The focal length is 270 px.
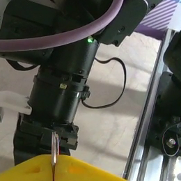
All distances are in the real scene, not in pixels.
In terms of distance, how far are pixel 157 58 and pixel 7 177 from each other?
600 mm

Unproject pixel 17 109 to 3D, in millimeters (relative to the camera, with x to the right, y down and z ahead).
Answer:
(-78, 20, 287)

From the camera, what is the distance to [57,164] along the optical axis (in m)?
0.084

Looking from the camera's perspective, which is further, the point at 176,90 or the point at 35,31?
the point at 176,90

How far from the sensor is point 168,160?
17.29 inches

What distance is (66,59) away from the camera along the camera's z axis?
10.42 inches

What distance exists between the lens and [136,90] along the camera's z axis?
541 millimetres

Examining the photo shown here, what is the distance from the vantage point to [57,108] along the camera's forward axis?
0.918 ft

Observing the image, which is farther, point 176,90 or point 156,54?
point 156,54

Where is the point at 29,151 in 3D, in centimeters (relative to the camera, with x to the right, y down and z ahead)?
(-6.3, 6.3, 28.0)

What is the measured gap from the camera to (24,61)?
252mm

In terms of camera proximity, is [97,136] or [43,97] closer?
[43,97]

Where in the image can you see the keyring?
(54, 152)

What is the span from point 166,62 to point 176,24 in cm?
33.7

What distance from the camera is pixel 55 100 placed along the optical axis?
0.910ft

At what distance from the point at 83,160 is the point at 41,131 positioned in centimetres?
14.8

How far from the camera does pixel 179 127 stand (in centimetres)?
47.3

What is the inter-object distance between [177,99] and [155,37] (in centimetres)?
36.4
